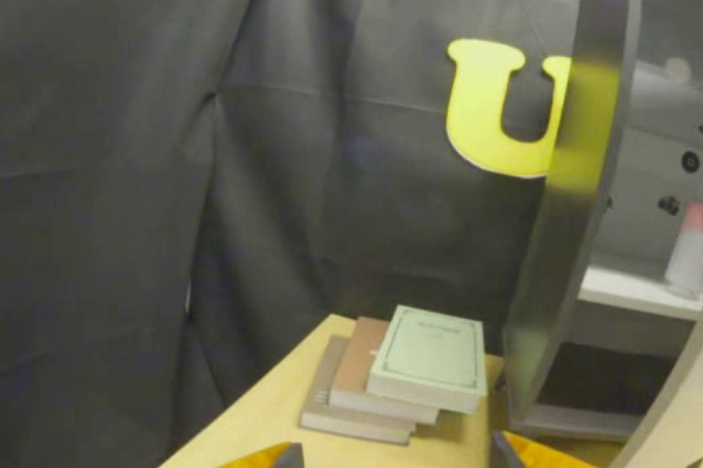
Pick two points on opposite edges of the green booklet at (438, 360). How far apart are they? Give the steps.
Actual span ~ 17.1 cm
Edge pixels: (380, 348), (485, 370)
Span in pixels = sqrt((485 - 380)**2 + (370 - 348)**2) = 107 px
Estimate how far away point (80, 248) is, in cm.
64.4
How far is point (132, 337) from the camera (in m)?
0.772
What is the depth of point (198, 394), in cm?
99.0
